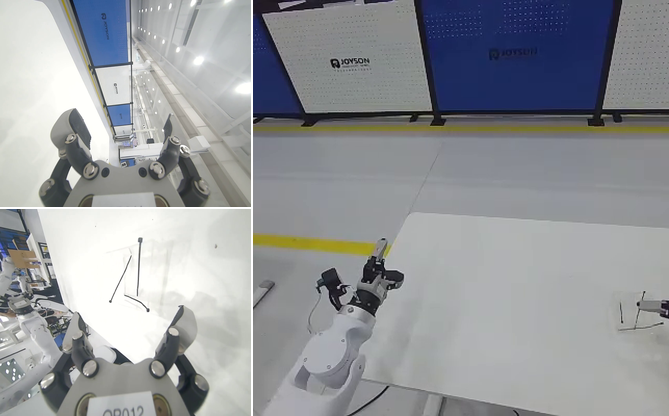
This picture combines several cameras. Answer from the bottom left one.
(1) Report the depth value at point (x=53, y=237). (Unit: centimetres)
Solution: 40.6
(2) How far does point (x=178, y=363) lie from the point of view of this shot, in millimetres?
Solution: 85
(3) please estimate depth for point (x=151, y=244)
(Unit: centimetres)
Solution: 13.8
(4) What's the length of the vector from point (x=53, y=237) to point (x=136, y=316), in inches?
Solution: 21.5
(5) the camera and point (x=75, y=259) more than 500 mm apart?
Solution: No
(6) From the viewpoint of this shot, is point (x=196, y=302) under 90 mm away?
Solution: No
